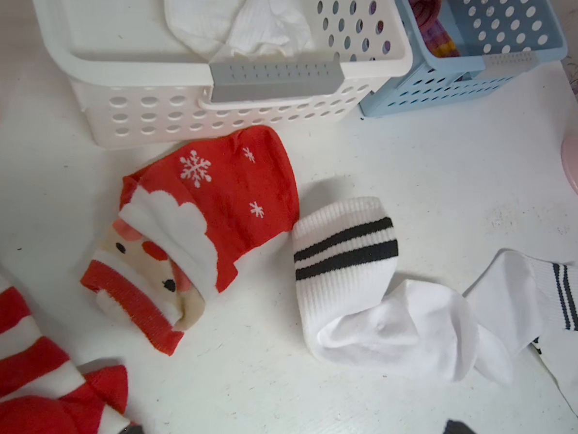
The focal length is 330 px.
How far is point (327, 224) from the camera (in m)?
0.234
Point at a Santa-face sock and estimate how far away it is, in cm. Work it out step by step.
Position in the image: (207, 204)
Endpoints: (105, 311), (275, 133)
Apparent size = sqrt((275 - 105)^2 + (311 - 133)^2) = 246 px
Physical size ≈ 15.6 cm
Depth = focal length * physical size / apparent size = 330 * 15.6 / 246 = 20.9 cm
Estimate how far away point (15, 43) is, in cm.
20.1
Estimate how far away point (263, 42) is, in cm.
23.4
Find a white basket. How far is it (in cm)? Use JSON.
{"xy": [142, 81], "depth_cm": 14.4}
